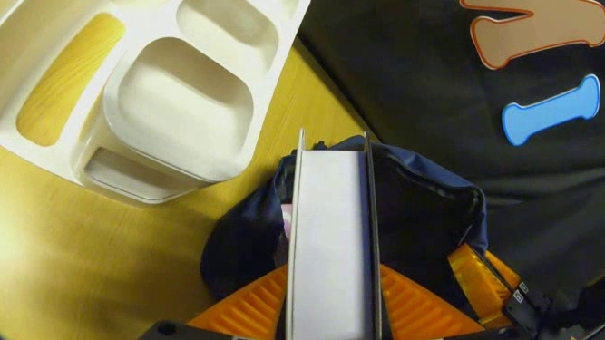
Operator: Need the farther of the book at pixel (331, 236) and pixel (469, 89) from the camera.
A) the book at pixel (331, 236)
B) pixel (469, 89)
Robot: B
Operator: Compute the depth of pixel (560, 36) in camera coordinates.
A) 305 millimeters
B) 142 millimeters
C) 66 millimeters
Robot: A
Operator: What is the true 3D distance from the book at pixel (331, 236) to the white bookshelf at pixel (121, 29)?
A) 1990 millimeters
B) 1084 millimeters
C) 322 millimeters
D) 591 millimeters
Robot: C
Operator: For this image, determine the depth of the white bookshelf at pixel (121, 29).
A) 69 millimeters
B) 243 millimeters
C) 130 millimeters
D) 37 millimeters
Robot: B
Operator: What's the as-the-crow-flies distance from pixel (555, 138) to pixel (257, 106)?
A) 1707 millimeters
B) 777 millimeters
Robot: B
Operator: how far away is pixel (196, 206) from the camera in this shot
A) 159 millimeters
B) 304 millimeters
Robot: B
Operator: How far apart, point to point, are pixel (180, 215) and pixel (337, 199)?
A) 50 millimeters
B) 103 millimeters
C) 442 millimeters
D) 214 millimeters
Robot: D
